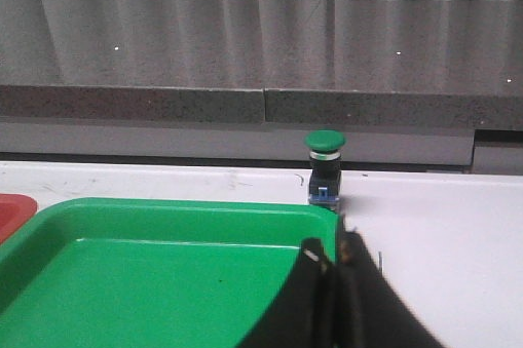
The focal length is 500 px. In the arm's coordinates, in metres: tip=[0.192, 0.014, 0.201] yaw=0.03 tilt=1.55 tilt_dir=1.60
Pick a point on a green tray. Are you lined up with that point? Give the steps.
Green tray: pixel (126, 297)
Going straight down, the gripper lands: below the image
Gap right in the image ≈ -0.159 m
Gap up in the image ≈ 0.210 m
Image right, in the arm's axes = (cos(yaw), sin(yaw)) = (cos(0.03), sin(0.03)) = (1.000, 0.030)
Image up, in the arm's axes = (-sin(yaw), cos(yaw)) = (-0.030, 1.000)
Move = gap right × image right + gap up × image up = -0.159 × (1.000, 0.030) + 0.210 × (-0.030, 1.000) = (-0.165, 0.205) m
New position = tip + move = (0.192, 0.014) + (-0.165, 0.205) = (0.027, 0.219) m
Distance to move = √((-0.165)² + 0.205²) = 0.263 m
Lined up (within 0.02 m)? 0.263 ≥ 0.02, so no
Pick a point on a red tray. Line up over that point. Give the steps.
Red tray: pixel (16, 209)
Going straight down, the gripper lands: below the image
Gap right in the image ≈ -0.276 m
Gap up in the image ≈ 0.288 m
Image right, in the arm's axes = (cos(yaw), sin(yaw)) = (cos(0.03), sin(0.03)) = (1.000, 0.030)
Image up, in the arm's axes = (-sin(yaw), cos(yaw)) = (-0.030, 1.000)
Move = gap right × image right + gap up × image up = -0.276 × (1.000, 0.030) + 0.288 × (-0.030, 1.000) = (-0.285, 0.280) m
New position = tip + move = (0.192, 0.014) + (-0.285, 0.280) = (-0.093, 0.294) m
Distance to move = √((-0.285)² + 0.280²) = 0.400 m
Lined up before moving (within 0.02 m)? 0.400 ≥ 0.02, so no
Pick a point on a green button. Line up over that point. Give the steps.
Green button: pixel (321, 141)
Going straight down, the gripper lands: below the image
Gap right in the image ≈ -0.012 m
Gap up in the image ≈ 0.330 m
Image right, in the arm's axes = (cos(yaw), sin(yaw)) = (cos(0.03), sin(0.03)) = (1.000, 0.030)
Image up, in the arm's axes = (-sin(yaw), cos(yaw)) = (-0.030, 1.000)
Move = gap right × image right + gap up × image up = -0.012 × (1.000, 0.030) + 0.330 × (-0.030, 1.000) = (-0.022, 0.330) m
New position = tip + move = (0.192, 0.014) + (-0.022, 0.330) = (0.170, 0.344) m
Distance to move = √((-0.022)² + 0.330²) = 0.331 m
Lined up before moving (within 0.02 m)? 0.331 ≥ 0.02, so no
